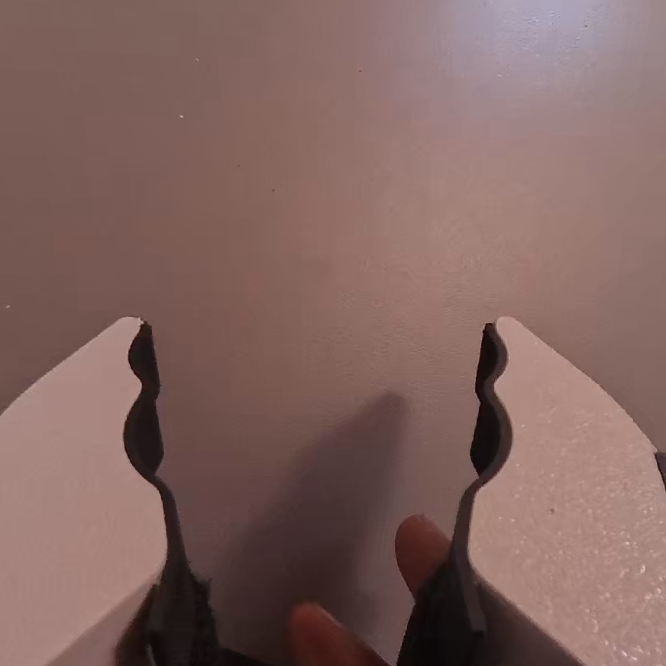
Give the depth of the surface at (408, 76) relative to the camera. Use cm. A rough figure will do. 19cm
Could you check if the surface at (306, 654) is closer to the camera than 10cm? No
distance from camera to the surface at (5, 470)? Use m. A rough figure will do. 0.08m
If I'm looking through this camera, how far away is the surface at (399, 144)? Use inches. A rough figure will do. 7in
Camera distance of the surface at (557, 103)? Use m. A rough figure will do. 0.20m
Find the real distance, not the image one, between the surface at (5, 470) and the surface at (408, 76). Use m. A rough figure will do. 0.16m
